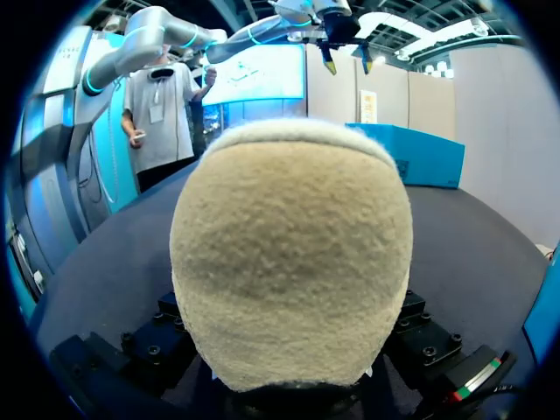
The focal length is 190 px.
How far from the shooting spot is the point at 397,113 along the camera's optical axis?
6.262ft

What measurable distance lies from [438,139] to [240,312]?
1.754ft

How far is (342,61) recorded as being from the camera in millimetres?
1523

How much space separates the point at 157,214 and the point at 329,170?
33.9cm

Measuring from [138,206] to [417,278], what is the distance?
503mm

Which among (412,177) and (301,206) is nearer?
(301,206)

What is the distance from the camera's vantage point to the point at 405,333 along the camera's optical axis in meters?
0.05

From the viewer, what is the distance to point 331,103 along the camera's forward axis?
1.75 meters

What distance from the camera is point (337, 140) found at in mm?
47

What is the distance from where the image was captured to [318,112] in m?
1.75

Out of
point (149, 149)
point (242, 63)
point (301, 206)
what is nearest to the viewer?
point (301, 206)

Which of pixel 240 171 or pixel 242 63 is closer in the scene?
pixel 240 171

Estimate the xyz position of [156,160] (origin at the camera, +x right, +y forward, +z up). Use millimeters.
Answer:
(-746, 775, 299)

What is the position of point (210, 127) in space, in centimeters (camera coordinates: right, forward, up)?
(-97.7, 186.2, 104.7)

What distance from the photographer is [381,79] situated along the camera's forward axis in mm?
1671

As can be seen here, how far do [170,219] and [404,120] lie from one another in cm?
278.3

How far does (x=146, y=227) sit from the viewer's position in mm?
231

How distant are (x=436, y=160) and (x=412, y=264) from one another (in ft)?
1.24

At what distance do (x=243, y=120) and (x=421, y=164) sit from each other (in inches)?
78.50

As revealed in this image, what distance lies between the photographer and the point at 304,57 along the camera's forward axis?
1.35 metres

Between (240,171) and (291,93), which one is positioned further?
(291,93)

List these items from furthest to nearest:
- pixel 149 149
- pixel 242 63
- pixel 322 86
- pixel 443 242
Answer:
1. pixel 322 86
2. pixel 242 63
3. pixel 149 149
4. pixel 443 242

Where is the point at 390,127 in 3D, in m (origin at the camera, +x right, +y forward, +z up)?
(0.220, 0.336, 0.197)
